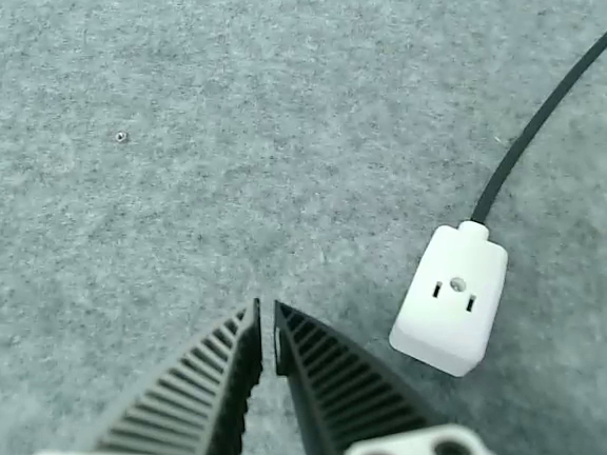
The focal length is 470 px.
Q1. how far between the surface at [382, 312] and the white boxy outlet socket located at [451, 310]
Measure in cm. Leave out the unit.
A1. 3.2

Q2. which is nearer, the white boxy outlet socket located at [451, 310] or the surface at [122, 277]
A2. white boxy outlet socket located at [451, 310]

Q3. Which is the more faraway one, the surface at [233, 14] or the surface at [543, 307]?
A3. surface at [233, 14]

Q4. Distance of the surface at [492, 115] from the lens, in cm? Leave out the unit.
A4. 22.0

Q5. Determine the distance from the surface at [492, 115] to the surface at [122, 277]. Measure in cm. Leave out the unit.
A5. 17.9

Q6. The surface at [1, 327] is how far from the camera, in cm? Leave out the unit.
A6. 19.1

Q7. Verify: the surface at [136, 172] has smaller depth from the camera than the surface at [382, 312]. True or false?
A7. false

